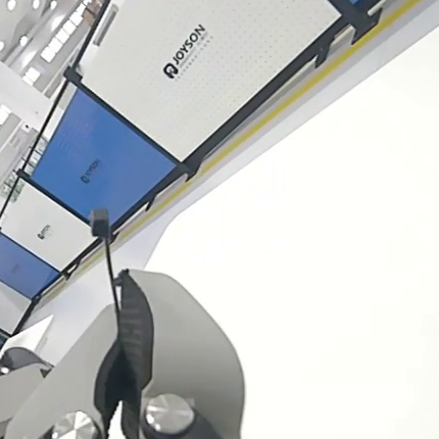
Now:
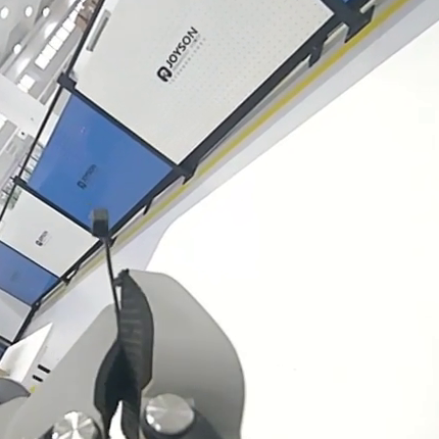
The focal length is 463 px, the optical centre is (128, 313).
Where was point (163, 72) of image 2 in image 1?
[170, 69]
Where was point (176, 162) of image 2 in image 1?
[179, 159]
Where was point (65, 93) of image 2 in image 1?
[71, 87]
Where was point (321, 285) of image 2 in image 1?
[317, 279]
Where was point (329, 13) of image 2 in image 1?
[336, 14]
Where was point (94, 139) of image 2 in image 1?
[98, 134]
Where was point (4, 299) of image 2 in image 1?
[4, 292]
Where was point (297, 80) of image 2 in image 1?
[303, 80]
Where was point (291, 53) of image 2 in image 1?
[298, 53]
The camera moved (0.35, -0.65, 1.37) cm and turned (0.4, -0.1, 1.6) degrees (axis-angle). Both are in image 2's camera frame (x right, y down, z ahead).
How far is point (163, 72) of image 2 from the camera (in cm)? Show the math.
Same point in image 1: (170, 69)
Lens distortion: small
Without the rotation = (170, 69) rotated by (-0.4, 0.1, -1.6) degrees = (164, 72)
Disparity in x = 164 - 163 = 1 px, too small to triangulate
Depth ~ 272.1 cm
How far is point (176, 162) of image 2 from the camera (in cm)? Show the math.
Same point in image 1: (179, 159)
Lens distortion: small
Without the rotation = (179, 159) rotated by (-0.4, 0.1, -1.6) degrees = (175, 161)
Disparity in x = 175 - 176 = -1 px, too small to triangulate
Depth ~ 330.6 cm
